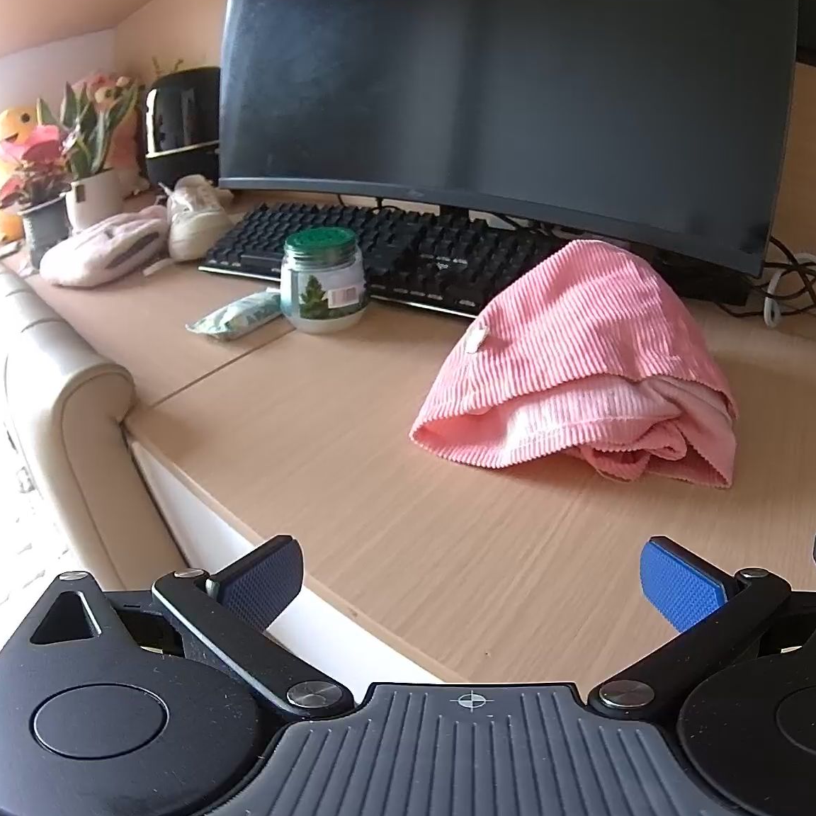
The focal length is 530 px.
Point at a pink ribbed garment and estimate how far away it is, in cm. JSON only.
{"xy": [581, 363], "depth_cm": 31.4}
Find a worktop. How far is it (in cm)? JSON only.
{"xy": [469, 553], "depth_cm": 27.7}
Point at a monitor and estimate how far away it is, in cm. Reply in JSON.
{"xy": [505, 72], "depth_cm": 41.3}
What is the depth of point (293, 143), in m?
0.566
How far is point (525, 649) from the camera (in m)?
0.230
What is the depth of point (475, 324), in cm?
37.8
